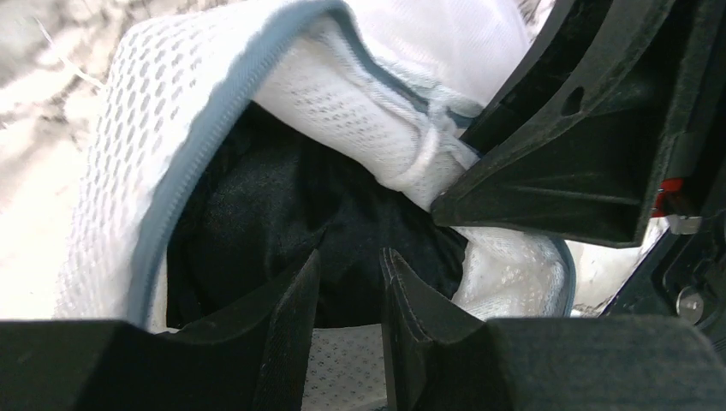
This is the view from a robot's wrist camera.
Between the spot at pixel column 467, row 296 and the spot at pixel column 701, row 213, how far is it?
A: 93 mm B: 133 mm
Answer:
A
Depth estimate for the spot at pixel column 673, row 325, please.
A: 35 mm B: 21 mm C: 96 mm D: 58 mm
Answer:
A
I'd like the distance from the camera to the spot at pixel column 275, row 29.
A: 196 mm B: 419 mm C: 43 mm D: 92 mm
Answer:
D
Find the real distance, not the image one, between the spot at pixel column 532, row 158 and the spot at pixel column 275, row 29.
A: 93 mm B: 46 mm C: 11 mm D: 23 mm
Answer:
A
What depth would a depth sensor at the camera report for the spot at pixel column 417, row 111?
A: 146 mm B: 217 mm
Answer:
A
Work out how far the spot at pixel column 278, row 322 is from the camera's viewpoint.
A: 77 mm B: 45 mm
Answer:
A
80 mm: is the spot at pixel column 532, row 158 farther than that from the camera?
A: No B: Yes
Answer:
B
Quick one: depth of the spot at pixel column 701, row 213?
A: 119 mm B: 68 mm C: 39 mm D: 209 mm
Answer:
A
